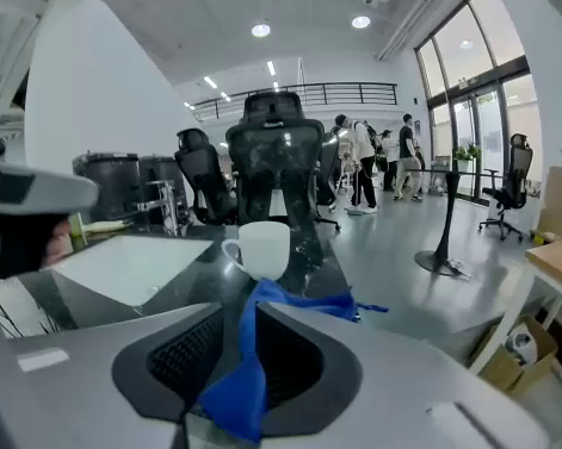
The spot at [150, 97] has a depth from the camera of 1.857m.
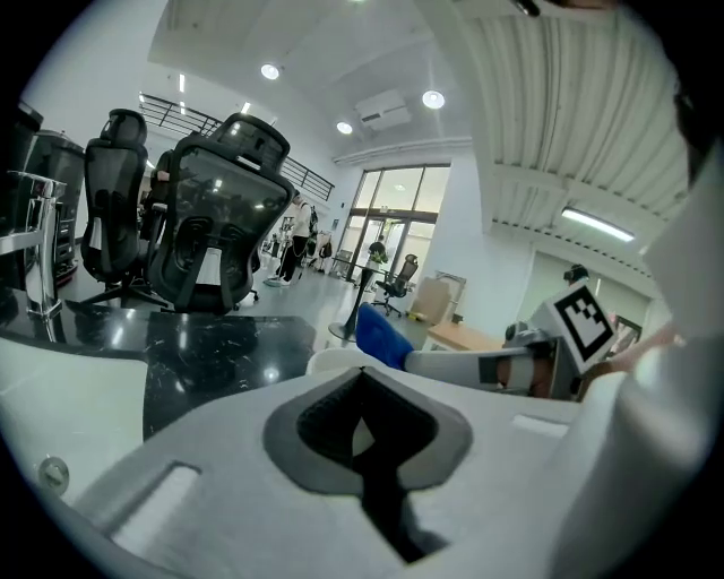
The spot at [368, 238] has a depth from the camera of 5.171m.
